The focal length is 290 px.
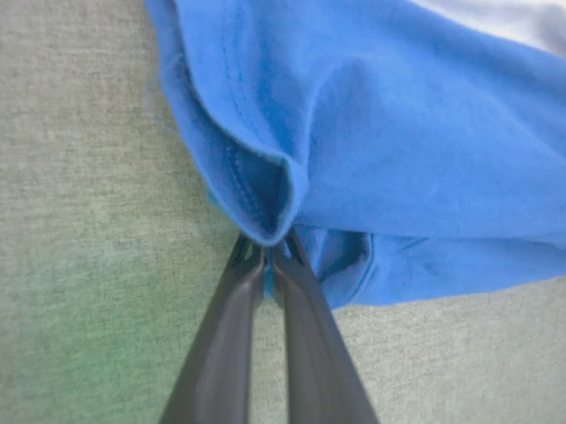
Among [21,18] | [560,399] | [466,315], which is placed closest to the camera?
[21,18]

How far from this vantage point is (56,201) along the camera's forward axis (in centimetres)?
8.7

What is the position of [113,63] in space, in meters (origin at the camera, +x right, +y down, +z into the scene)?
(-0.057, -0.050, 0.090)

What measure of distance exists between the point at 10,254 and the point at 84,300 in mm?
28

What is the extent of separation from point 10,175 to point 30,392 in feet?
0.241

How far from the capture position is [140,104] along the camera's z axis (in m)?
0.094

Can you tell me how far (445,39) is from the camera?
0.421 feet

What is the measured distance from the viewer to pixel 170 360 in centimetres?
10.3

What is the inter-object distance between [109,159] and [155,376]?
0.079m

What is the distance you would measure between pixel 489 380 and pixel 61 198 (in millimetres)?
217

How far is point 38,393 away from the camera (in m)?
0.089

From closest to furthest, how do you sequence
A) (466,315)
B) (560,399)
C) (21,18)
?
(21,18) < (466,315) < (560,399)

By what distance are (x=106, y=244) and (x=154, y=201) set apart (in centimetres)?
2.2

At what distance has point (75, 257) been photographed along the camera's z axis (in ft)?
0.297

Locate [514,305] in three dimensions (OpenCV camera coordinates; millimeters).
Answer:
(118, 48, 156)

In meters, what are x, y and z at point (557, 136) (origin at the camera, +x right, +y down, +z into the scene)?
(0.141, -0.039, 0.154)

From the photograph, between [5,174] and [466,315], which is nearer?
[5,174]

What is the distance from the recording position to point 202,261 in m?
0.104

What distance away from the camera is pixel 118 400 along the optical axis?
0.098m

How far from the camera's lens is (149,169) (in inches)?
3.78

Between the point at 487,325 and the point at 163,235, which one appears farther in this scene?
the point at 487,325

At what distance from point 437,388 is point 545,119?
146 millimetres

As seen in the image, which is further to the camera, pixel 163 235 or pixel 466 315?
pixel 466 315
